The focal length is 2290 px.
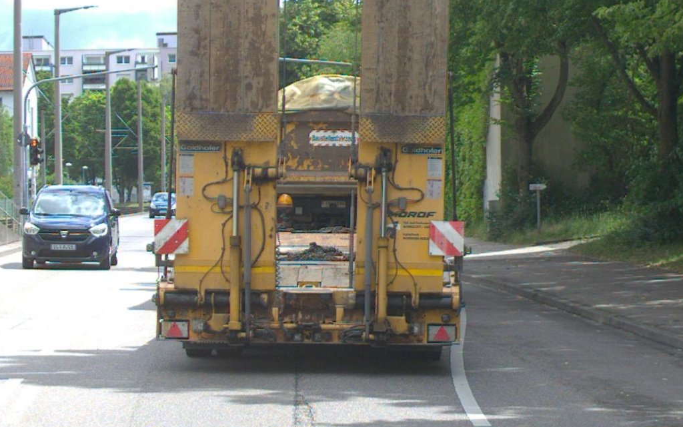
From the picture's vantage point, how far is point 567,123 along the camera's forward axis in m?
61.7

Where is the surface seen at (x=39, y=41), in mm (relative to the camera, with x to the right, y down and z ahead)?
(-9473, -5366, 71316)

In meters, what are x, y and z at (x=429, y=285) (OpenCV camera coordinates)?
(0.71, 0.58, 18.44)

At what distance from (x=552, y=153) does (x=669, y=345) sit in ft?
126

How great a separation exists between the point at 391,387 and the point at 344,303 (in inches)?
38.9

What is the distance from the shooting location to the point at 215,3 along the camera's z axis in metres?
18.2

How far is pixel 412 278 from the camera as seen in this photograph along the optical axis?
1852 cm

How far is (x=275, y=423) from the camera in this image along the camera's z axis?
15.0m

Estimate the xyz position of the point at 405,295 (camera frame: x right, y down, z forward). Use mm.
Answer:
(511, 648, 18327)

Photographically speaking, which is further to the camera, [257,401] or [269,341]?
[269,341]

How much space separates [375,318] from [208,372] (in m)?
1.50

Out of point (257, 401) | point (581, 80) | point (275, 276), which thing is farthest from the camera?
point (581, 80)

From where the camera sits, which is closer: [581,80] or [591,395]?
[591,395]

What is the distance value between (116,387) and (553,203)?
43.0 m

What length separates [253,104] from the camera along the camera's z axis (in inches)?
719

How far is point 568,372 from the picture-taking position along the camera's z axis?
64.3ft

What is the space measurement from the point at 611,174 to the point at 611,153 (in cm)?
210

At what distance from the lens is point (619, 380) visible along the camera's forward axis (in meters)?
18.8

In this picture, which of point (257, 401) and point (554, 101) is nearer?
point (257, 401)

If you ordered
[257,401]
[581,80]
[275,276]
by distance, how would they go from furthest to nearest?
[581,80], [275,276], [257,401]

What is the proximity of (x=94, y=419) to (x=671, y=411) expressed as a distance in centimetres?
415

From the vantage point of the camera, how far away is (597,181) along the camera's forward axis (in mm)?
61733

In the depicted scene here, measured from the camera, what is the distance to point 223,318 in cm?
1857
